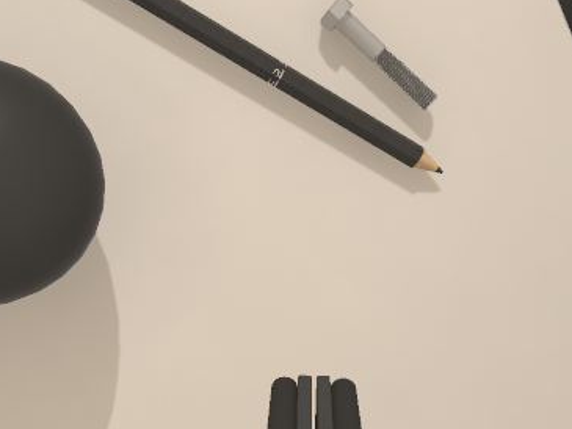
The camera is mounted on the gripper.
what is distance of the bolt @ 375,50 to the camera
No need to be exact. 19 cm from the camera.
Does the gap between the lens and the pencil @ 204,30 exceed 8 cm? Yep.
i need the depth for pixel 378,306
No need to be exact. Maybe 20 cm.
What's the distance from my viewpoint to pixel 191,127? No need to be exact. It's roughly 19 cm from the lens.
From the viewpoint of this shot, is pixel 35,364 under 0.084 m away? Nope.
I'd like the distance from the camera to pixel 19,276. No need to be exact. 14 cm, roughly.
